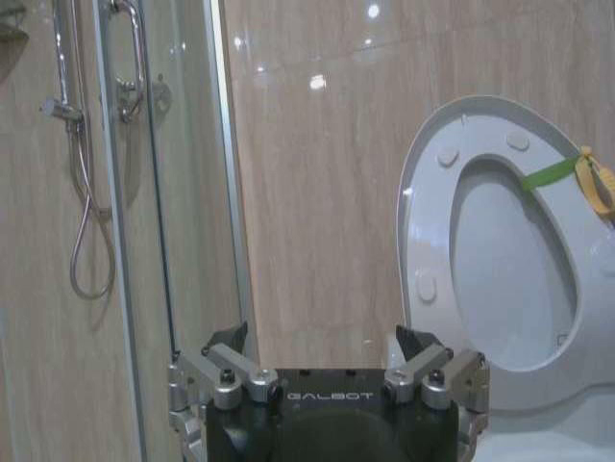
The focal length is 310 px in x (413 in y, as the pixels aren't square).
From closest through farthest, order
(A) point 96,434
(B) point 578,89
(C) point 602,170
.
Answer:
1. (C) point 602,170
2. (B) point 578,89
3. (A) point 96,434

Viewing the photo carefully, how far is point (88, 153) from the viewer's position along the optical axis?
93.7 cm

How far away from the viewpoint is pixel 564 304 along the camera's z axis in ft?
1.79

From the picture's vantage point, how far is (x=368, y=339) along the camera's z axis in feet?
2.76

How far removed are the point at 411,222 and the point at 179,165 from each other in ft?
1.51

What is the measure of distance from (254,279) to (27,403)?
79.9cm

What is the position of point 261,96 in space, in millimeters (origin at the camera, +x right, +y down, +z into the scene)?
(-129, -302, 914)

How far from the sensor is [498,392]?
488 mm

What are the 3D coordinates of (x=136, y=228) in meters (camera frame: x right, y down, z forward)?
(-0.272, -0.007, 0.504)

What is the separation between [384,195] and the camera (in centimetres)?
86.3

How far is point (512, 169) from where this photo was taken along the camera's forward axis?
1.934ft

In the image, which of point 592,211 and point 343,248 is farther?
point 343,248

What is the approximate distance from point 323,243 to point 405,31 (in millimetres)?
502

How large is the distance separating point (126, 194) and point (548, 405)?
0.71m

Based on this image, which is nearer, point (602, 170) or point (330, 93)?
point (602, 170)

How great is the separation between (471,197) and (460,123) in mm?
120

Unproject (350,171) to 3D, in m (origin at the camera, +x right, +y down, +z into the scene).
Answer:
(0.123, -0.132, 0.877)

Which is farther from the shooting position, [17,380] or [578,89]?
[17,380]

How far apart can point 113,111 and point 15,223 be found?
2.621 ft

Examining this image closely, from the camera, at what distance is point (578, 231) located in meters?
0.52

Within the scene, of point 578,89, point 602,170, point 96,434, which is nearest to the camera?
point 602,170

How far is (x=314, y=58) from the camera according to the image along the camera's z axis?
896 millimetres

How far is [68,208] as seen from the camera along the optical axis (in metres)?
0.97
